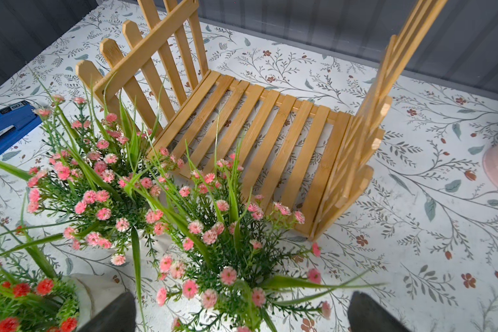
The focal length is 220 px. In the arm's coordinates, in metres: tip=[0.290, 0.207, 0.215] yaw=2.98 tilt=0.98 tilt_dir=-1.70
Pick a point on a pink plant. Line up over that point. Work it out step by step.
Pink plant: at (228, 276)
Spot straight below the gripper: (251, 309)
Error right in the picture ≈ -0.015 m
Error up in the picture ≈ 0.017 m
Picture right, in the arm's axes = (cos(yaw), sin(yaw)) = (cos(2.98), sin(2.98)) = (-0.987, 0.161)
Picture up, in the arm's axes = (-sin(yaw), cos(yaw)) = (-0.161, -0.987)
Move = error right · picture right + error up · picture up = -0.015 · (-0.987, 0.161) + 0.017 · (-0.161, -0.987) = (0.012, -0.019) m
Goal = tip + move = (0.290, 0.207) + (0.012, -0.019) = (0.302, 0.188) m
Distance to move = √(0.012² + (-0.019)²) = 0.022 m
Already lined up (within 0.02 m)? 0.022 ≥ 0.02, so no
